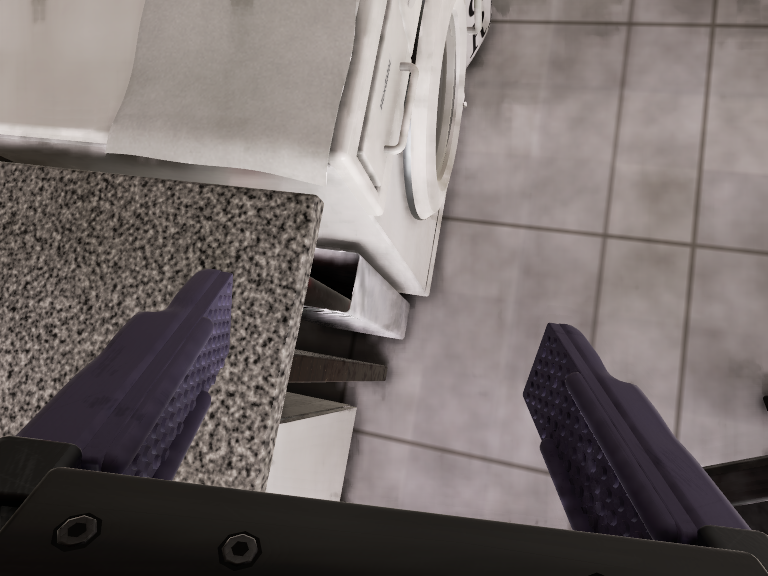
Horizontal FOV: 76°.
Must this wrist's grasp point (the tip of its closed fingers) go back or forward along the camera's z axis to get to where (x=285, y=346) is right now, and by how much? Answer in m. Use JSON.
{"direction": "forward", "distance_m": 0.324}

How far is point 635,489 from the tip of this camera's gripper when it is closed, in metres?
0.079

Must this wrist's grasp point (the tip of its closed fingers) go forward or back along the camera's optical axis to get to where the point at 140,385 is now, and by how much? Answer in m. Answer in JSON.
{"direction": "back", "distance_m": 0.060}

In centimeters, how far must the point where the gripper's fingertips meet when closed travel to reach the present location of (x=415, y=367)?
114.9

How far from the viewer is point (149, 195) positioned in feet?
1.767

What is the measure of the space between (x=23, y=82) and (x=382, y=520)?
0.712 m

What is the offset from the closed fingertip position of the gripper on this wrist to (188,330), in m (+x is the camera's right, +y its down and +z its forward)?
(-0.045, -0.006, -0.041)

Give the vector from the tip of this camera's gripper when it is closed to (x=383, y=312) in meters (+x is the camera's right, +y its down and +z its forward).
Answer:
(-0.002, 0.035, 0.863)

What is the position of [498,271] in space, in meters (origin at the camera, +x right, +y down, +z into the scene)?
(0.299, -0.043, 1.284)

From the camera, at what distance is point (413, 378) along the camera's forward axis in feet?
4.195

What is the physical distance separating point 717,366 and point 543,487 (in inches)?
19.40

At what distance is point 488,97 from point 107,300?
1170 mm

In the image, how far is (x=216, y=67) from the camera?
0.520 meters

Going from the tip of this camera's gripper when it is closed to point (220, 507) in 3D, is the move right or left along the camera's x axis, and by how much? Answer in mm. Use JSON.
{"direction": "left", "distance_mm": 21}

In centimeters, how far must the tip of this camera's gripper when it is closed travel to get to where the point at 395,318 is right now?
99.6

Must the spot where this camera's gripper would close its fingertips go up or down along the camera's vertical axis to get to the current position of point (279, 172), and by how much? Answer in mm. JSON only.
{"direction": "up", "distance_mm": 130}

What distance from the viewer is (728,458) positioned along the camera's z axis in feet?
3.628

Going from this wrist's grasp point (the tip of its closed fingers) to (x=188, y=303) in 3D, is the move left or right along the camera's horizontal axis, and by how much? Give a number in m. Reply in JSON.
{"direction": "left", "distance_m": 0.049}

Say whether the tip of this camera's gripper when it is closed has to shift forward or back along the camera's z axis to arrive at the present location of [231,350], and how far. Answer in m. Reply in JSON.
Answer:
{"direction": "forward", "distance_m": 0.333}

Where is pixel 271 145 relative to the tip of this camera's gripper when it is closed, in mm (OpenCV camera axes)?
(-112, -156, 334)
